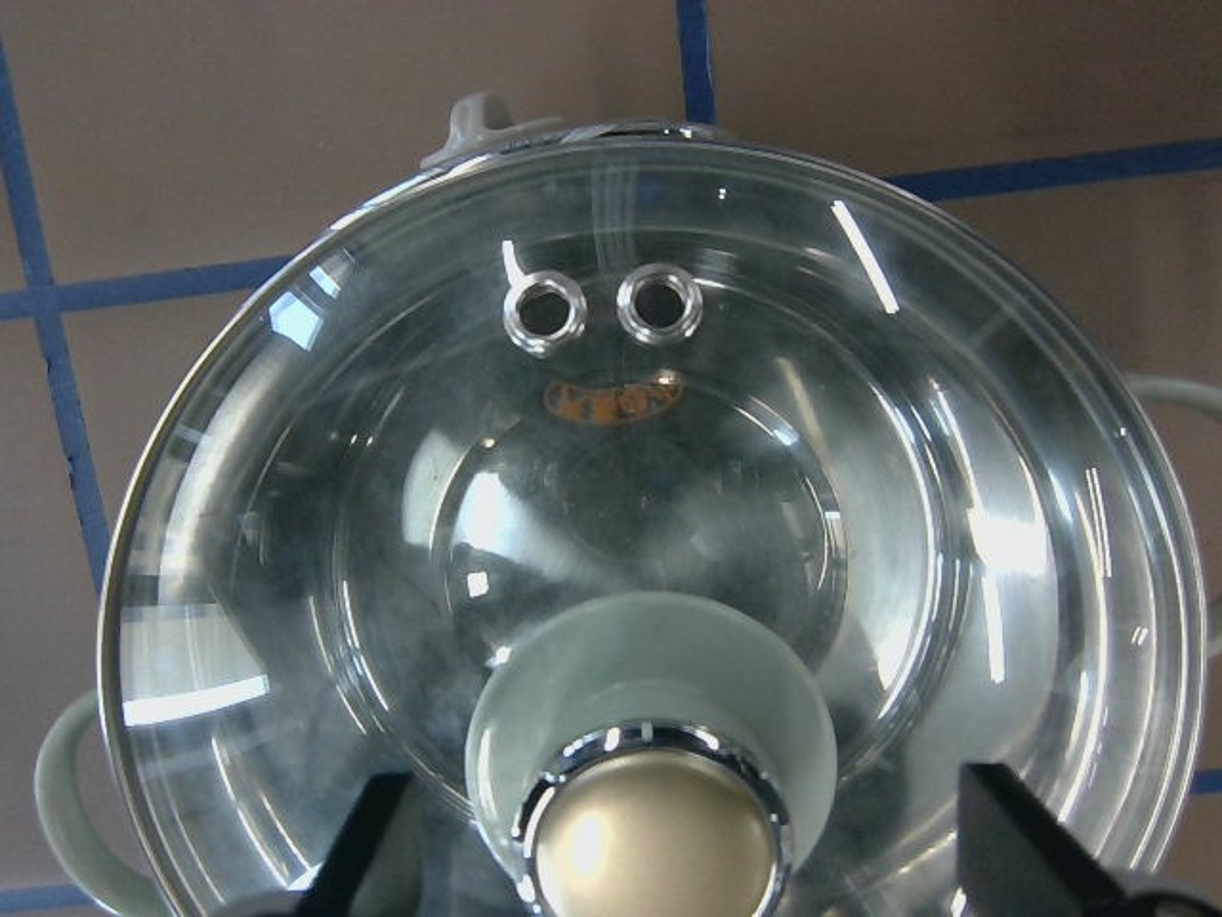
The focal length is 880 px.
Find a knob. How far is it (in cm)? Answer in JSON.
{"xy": [652, 841], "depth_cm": 13.8}
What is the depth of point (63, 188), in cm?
30.6
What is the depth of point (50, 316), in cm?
31.5
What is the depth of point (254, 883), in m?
0.206
